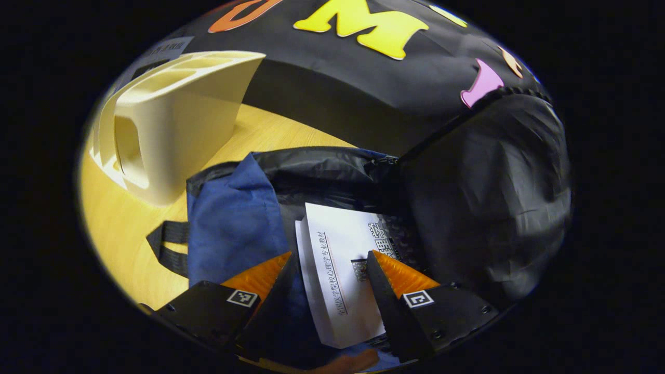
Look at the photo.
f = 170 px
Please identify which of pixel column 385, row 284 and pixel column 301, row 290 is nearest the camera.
pixel column 385, row 284

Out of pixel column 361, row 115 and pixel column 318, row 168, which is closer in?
pixel column 318, row 168

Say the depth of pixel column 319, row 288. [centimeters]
around 10.8 cm

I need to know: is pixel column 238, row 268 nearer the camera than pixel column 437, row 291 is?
no

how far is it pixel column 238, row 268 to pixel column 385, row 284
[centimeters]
around 11.1 cm

